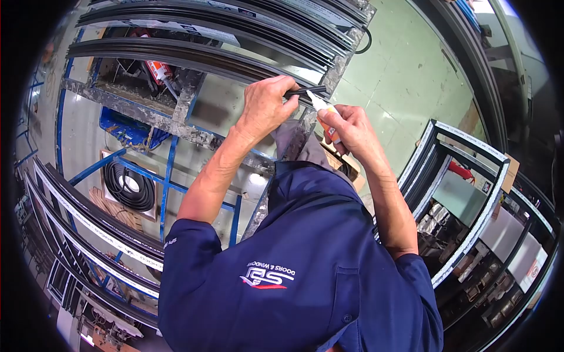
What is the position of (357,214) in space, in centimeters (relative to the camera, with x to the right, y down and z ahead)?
(13.4, 7.8, 34.2)

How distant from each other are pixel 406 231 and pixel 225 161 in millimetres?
369

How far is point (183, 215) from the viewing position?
28.6cm

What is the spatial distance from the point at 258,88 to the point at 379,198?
289 millimetres

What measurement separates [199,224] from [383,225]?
361mm

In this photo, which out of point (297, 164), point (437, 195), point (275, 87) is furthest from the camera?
point (437, 195)

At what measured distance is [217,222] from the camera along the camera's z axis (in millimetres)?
1520

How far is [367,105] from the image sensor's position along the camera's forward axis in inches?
50.88

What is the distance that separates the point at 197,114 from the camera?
3.885 ft

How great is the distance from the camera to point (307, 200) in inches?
14.11

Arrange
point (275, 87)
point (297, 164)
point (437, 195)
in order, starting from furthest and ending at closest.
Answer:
point (437, 195)
point (297, 164)
point (275, 87)

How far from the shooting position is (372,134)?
27.0 centimetres

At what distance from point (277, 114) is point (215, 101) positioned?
1067mm

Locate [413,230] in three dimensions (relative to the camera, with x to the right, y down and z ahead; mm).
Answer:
(256, 113, 301)

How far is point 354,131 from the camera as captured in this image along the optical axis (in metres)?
0.27

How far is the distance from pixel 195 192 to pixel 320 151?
0.43 m

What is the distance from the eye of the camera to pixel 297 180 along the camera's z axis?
0.46m

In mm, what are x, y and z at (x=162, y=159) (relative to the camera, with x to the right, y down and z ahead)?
(-1011, -131, 1165)

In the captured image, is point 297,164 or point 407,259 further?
point 297,164

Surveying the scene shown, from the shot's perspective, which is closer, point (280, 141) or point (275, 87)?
point (275, 87)

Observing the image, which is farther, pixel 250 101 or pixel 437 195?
pixel 437 195

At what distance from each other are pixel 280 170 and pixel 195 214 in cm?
27.9

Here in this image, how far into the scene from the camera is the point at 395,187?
288 mm
